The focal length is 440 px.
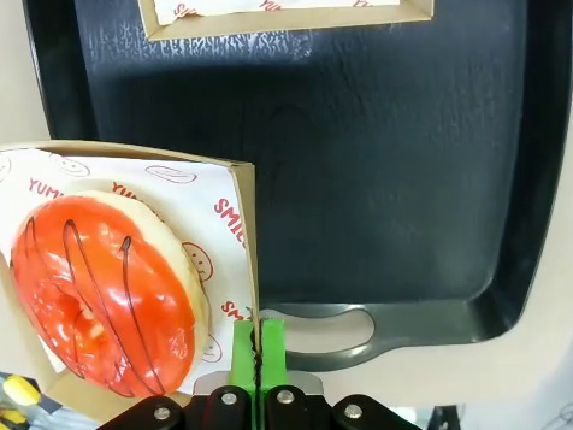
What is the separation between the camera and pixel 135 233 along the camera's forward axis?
0.409 ft

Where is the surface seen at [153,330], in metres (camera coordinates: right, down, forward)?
(-0.042, 0.037, 0.131)

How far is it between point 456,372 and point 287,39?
0.284m

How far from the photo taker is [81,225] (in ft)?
0.409

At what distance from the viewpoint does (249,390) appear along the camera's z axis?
0.106m

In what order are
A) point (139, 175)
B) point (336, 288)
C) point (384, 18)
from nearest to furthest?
1. point (139, 175)
2. point (384, 18)
3. point (336, 288)

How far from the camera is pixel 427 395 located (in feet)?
1.111

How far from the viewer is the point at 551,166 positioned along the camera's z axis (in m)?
0.210

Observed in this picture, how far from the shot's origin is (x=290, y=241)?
0.271 metres

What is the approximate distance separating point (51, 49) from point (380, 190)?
204 mm

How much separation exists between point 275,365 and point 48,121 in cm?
18.9

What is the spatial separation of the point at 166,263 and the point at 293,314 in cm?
18.4

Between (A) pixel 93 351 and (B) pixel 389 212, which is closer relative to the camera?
(A) pixel 93 351

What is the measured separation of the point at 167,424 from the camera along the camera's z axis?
8.9cm

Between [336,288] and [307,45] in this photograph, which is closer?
[307,45]

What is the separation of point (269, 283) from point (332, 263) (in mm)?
45

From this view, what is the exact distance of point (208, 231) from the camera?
0.444 ft

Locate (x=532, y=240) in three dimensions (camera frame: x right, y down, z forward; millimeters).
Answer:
(149, 14, 235)

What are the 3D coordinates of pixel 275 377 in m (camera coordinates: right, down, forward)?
(-0.003, 0.043, 0.111)

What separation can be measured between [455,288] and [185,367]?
206mm

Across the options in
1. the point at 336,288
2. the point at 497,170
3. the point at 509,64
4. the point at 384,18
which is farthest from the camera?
the point at 336,288

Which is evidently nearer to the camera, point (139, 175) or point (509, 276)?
point (139, 175)

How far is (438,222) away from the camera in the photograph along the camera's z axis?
257 millimetres
